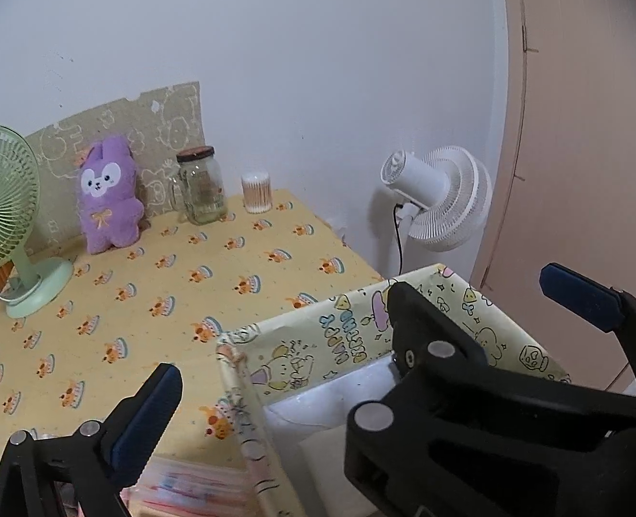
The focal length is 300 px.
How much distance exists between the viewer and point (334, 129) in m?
0.694

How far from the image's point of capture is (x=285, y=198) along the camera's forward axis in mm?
631

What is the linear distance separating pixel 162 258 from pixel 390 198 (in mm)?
675

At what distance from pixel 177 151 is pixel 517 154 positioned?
1.111 metres

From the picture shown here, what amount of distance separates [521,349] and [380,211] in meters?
0.748

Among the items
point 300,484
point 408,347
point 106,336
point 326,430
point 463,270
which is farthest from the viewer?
point 463,270

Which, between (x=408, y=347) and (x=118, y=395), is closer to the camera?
(x=408, y=347)

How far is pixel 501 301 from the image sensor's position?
3.719 ft

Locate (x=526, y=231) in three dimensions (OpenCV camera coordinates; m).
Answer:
(0.810, -0.120, 0.938)

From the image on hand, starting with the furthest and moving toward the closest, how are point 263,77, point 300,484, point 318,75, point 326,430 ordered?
point 318,75 > point 263,77 > point 326,430 > point 300,484

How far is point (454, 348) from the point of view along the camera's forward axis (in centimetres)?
6.6

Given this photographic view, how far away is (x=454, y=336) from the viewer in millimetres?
73

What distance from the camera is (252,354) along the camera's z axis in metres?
0.186

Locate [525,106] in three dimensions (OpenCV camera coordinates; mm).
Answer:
(758, -568, 771)

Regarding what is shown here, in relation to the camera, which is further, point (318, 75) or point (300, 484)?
point (318, 75)

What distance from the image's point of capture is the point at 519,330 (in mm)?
172

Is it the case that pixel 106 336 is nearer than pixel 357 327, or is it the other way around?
pixel 357 327

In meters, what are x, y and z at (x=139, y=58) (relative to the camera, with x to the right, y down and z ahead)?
(-0.346, -0.416, 0.413)

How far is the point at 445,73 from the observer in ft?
2.403

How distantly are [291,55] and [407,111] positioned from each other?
1.211 ft

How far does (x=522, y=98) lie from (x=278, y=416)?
119.7cm

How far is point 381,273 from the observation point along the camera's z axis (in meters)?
1.038

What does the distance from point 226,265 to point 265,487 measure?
34.9 centimetres
